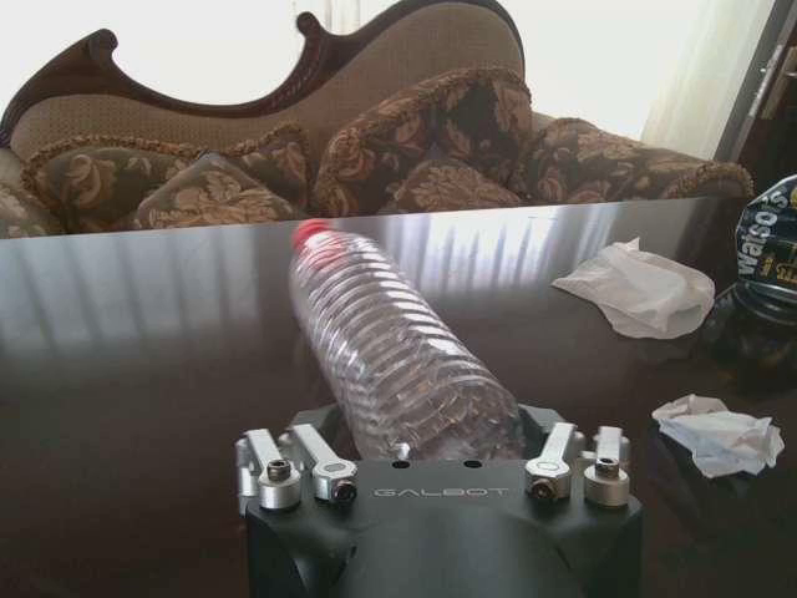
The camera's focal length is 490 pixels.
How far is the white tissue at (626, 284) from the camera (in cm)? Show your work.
Real span ≈ 9.4 cm
Opposite edges: (585, 262), (700, 324)
Span in pixels = sqrt((700 - 585)^2 + (324 - 262)^2) = 131 px
Depth = focal length * real span / span in pixels = 490 * 9.4 / 131 = 35.2 cm
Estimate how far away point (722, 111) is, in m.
1.859
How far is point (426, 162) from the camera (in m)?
1.414
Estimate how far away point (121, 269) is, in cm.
36.9
